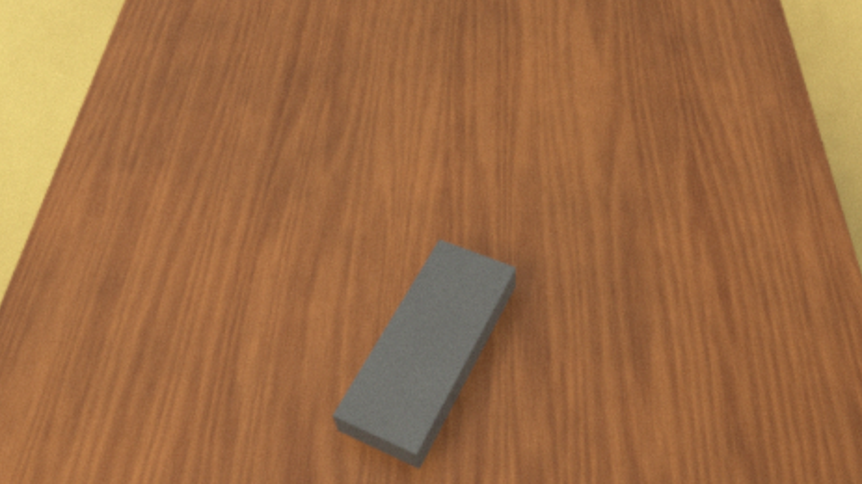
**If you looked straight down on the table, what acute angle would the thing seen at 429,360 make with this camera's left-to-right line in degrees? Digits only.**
63

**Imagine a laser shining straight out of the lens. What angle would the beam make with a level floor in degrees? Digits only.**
54

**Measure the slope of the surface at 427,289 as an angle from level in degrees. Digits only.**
0

